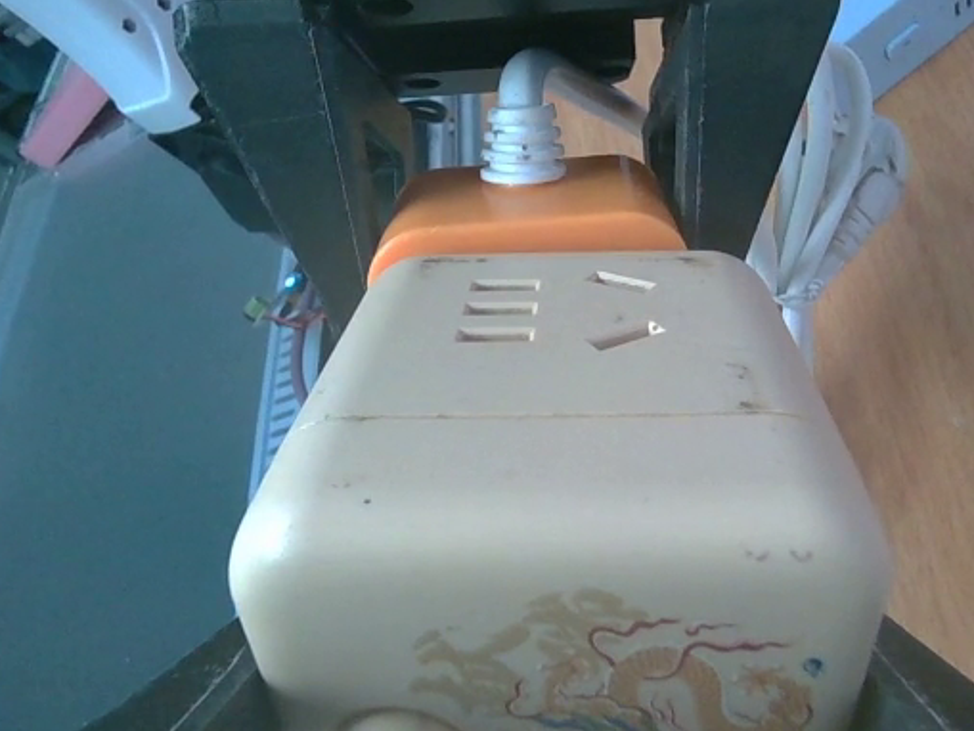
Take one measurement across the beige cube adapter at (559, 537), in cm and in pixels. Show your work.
Physical span ~ 5.5 cm
Opposite edges: (238, 537), (883, 537)
Span in pixels = 883 - 238 = 645 px
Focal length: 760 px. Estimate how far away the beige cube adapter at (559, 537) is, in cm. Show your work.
Distance from the camera = focal length * physical span / span in pixels = 760 * 5.5 / 645 = 6.5 cm
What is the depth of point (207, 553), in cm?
43.2
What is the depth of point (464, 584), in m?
0.062
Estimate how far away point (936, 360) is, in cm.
29.3
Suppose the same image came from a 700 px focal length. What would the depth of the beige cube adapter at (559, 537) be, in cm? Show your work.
Distance from the camera = focal length * physical span / span in pixels = 700 * 5.5 / 645 = 6.0 cm
